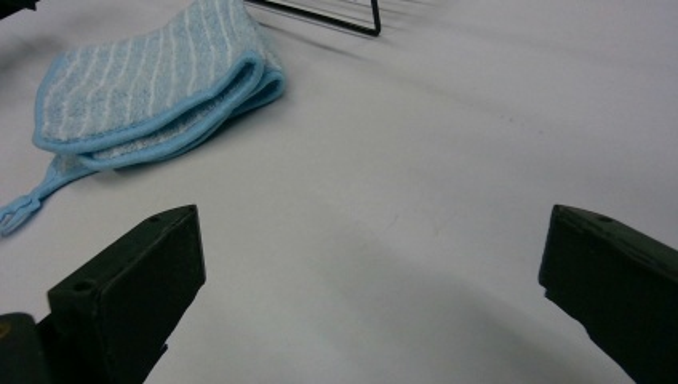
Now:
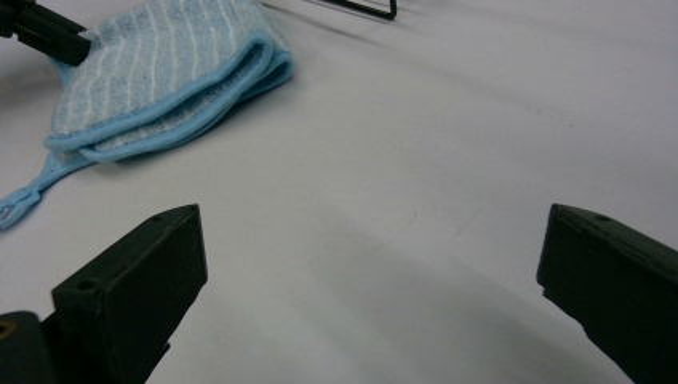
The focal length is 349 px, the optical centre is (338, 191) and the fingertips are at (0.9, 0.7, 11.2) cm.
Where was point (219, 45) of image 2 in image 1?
[216, 62]
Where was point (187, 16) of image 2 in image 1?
[191, 35]
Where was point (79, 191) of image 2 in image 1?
[78, 199]
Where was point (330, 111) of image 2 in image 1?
[318, 124]
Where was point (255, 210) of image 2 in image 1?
[246, 216]
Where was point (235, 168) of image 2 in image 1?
[228, 178]
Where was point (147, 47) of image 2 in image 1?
[151, 62]
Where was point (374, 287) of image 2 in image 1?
[360, 285]
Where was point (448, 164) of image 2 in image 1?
[430, 170]
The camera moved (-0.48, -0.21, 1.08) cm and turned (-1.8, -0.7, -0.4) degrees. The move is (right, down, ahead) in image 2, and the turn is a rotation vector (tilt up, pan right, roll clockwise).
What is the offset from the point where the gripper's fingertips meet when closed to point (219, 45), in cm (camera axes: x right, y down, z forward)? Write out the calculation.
Same point in image 1: (216, 62)
Lens distortion: small
Corrected for the turn = (216, 62) rotated by (1.8, 0.7, 0.4) degrees = (220, 49)
Disparity in y = 49 - 45 = 4 px, too small to triangulate
Depth ≈ 21.5 cm
Right of the camera = (x - centre x) × depth / focal length = (219 - 338) × 21.5 / 349 = -7.3 cm
Down from the camera = (y - centre y) × depth / focal length = (45 - 191) × 21.5 / 349 = -9.0 cm
Offset = (right, down, depth) - fingertips = (-7.3, -9.0, 21.5) - (0.9, 0.7, 11.2) = (-8.2, -9.7, 10.3) cm
Would closing now pinch that exact spot? no
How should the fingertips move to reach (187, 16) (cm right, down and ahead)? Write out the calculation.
Same point in image 1: (191, 35)
Lens distortion: small
Corrected for the turn = (191, 35) rotated by (1.8, 0.7, 0.4) degrees = (195, 21)
Disparity in x = 195 - 187 = 8 px, too small to triangulate
Depth ≈ 24.8 cm
Right of the camera ≈ -10.8 cm
Down from the camera ≈ -12.6 cm
Offset = (right, down, depth) - fingertips = (-10.8, -12.6, 24.8) - (0.9, 0.7, 11.2) = (-11.7, -13.3, 13.6) cm
Would closing now pinch that exact spot? no
